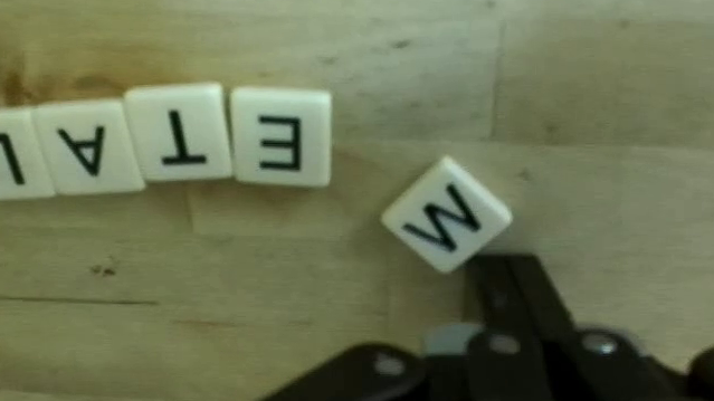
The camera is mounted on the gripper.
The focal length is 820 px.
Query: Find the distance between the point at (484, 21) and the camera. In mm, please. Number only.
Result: 146
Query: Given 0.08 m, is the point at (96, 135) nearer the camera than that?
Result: No.
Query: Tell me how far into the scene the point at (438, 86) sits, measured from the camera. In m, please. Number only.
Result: 0.15
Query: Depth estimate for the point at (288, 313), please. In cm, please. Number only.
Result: 18
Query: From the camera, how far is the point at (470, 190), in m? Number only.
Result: 0.16
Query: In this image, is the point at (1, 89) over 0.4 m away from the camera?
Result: No.
